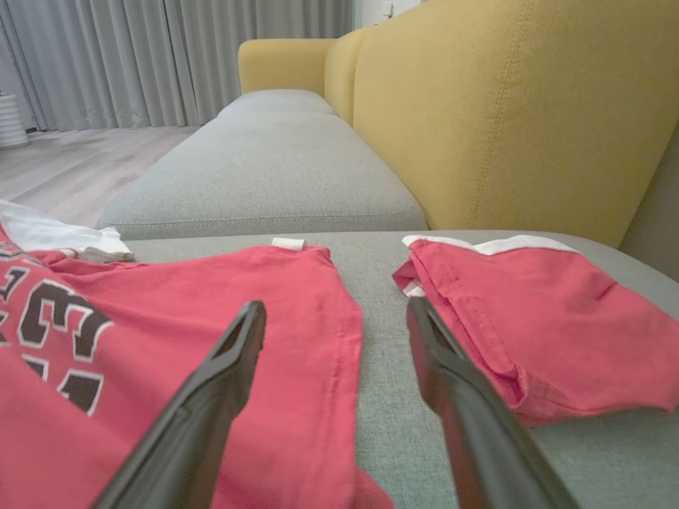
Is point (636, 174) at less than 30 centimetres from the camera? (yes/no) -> No.
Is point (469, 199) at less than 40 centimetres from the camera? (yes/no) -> No.
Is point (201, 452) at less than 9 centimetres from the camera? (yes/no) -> Yes.
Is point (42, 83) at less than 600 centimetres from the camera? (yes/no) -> Yes.
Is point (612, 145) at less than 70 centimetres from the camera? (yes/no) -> Yes.
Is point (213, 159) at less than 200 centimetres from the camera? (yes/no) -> Yes.
